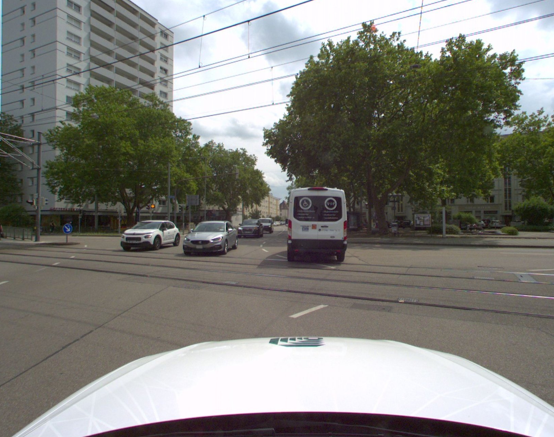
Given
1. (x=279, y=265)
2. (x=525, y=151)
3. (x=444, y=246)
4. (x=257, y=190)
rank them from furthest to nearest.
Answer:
(x=257, y=190) > (x=525, y=151) > (x=444, y=246) > (x=279, y=265)

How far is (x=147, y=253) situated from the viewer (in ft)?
50.5

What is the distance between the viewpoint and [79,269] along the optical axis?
10377 millimetres

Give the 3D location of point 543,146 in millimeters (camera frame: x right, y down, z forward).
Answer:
(39299, -10409, 46626)

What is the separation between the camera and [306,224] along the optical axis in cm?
1033

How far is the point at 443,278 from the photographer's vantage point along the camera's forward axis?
771 cm

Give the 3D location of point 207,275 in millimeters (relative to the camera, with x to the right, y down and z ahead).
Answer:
(-1801, 1477, 8769)

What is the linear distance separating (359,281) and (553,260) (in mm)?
8856

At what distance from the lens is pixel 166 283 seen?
7844 millimetres

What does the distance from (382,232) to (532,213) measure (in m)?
19.5

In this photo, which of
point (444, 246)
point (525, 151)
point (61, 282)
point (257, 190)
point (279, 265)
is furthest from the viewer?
point (257, 190)

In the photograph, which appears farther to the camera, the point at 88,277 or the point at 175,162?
the point at 175,162

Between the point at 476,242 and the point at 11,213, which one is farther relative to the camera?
the point at 11,213

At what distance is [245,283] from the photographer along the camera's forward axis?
25.0ft

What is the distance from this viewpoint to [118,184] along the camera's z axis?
4440cm

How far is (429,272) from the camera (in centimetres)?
869

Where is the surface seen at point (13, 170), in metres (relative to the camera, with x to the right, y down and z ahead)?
(-46.53, -8.43, 60.48)

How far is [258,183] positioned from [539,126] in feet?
159

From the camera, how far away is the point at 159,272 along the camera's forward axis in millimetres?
9523

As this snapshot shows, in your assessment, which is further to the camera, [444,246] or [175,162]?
[175,162]

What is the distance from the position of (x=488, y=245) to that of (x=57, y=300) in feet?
71.0

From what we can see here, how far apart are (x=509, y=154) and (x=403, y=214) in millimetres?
26096

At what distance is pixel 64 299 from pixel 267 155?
25255 millimetres
